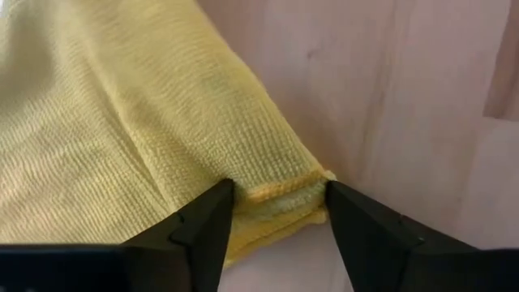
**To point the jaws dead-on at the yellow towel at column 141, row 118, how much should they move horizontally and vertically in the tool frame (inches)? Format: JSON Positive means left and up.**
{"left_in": 2.4, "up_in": 1.2}

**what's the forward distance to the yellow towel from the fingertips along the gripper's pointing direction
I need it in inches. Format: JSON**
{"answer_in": 0.4}

